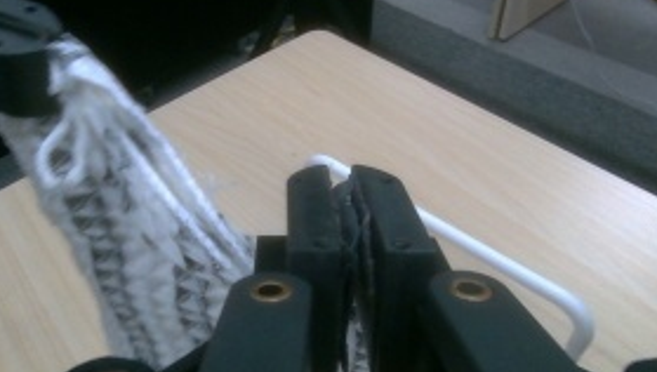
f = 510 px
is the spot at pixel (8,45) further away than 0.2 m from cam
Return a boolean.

False

